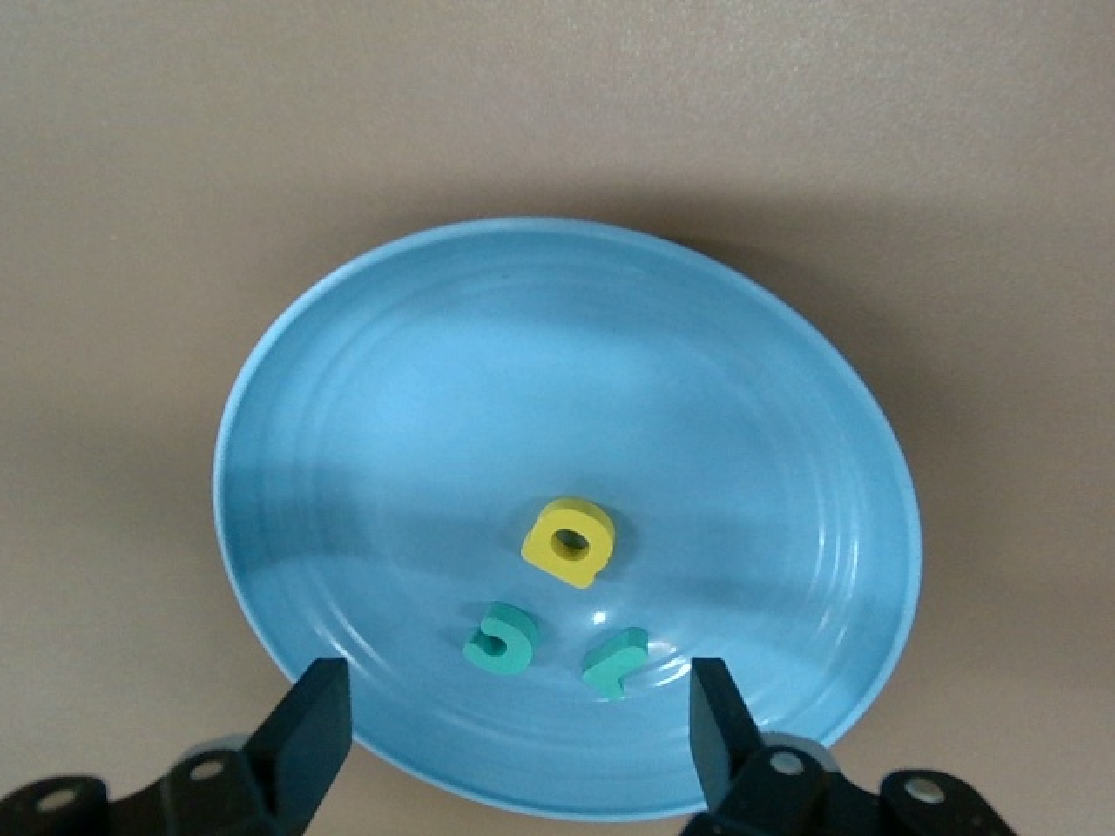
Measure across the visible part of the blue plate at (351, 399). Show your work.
True span: about 19.1 cm
Edge pixels: (216, 450), (919, 590)
Apparent span = sqrt((919 - 216)^2 + (590 - 450)^2) = 717 px
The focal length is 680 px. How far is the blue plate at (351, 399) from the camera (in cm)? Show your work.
Depth = focal length * true span / apparent span = 680 * 19.1 / 717 = 18.1 cm
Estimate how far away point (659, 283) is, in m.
0.16
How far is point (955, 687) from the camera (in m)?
0.21
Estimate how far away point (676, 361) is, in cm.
17.8
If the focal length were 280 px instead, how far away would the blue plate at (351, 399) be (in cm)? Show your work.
Depth = focal length * true span / apparent span = 280 * 19.1 / 717 = 7.5 cm
